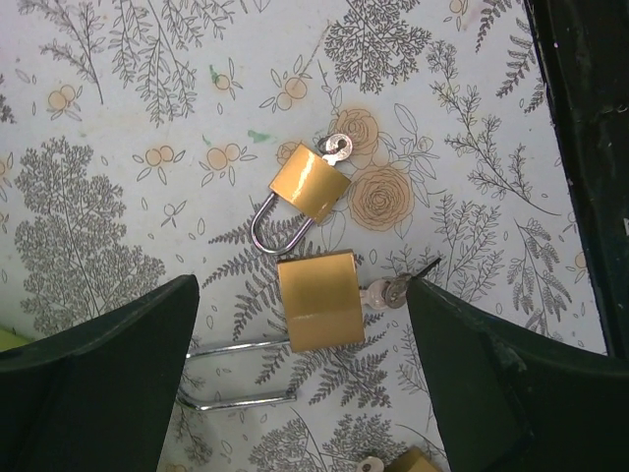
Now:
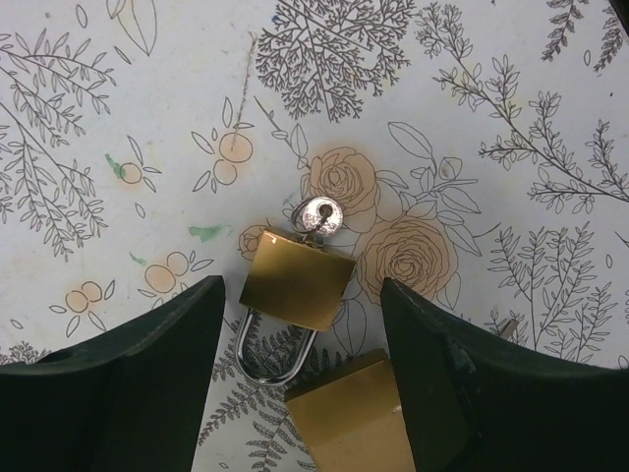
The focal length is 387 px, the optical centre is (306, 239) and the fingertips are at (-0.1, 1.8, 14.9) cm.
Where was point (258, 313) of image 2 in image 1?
[276, 201]
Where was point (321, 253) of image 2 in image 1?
[333, 170]
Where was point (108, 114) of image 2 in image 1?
[221, 40]
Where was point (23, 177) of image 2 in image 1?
[148, 61]
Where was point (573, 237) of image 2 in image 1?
[488, 213]
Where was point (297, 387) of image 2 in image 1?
[285, 260]
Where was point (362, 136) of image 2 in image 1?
[377, 106]
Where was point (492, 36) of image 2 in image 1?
[471, 72]
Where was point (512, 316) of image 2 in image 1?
[438, 254]
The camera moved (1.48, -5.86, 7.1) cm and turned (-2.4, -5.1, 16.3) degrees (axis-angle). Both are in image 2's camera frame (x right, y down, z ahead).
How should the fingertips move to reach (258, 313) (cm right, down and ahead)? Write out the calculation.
In image 1: (276, 201)
Lens distortion: small
Corrected for the turn = (276, 201) rotated by (2.4, 5.1, -16.3) degrees = (298, 190)
Disparity in y = 190 - 313 = -123 px
Pixels from centre = 190 - 239 = -49 px
Depth = (focal length * move down - pixels from centre * move ahead) / disparity = (387 * (-5.86) - (-49) * 7.1) / (-123) = (-2267.82 - (-347.9)) / (-123) = -1919.92 / (-123) = 15.6 cm
Right of the camera = (x - centre x) * depth / focal length = (258 - 306) * 15.6 / 387 = -1.9 cm
Down from the camera = (y - centre y) * depth / focal length = (313 - 239) * 15.6 / 387 = 3.0 cm
Offset = (right, down, depth) - fingertips = (-1.9, 3.0, 15.6) - (-0.1, 1.8, 14.9) = (-1.8, 1.2, 0.7) cm
Between the fingers? maybe
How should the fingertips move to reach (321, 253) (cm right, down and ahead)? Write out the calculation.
In image 1: (333, 170)
Lens distortion: small
Corrected for the turn = (333, 170) rotated by (2.4, 5.1, -16.3) degrees = (345, 143)
Disparity in y = 143 - 253 = -110 px
Pixels from centre = 143 - 239 = -96 px
Depth = (focal length * move down - pixels from centre * move ahead) / disparity = (387 * (-5.86) - (-96) * 7.1) / (-110) = (-2267.82 - (-681.6)) / (-110) = -1586.22 / (-110) = 14.4 cm
Right of the camera = (x - centre x) * depth / focal length = (321 - 306) * 14.4 / 387 = 0.6 cm
Down from the camera = (y - centre y) * depth / focal length = (253 - 239) * 14.4 / 387 = 0.5 cm
Offset = (right, down, depth) - fingertips = (0.6, 0.5, 14.4) - (-0.1, 1.8, 14.9) = (0.7, -1.3, -0.5) cm
Between the fingers? maybe
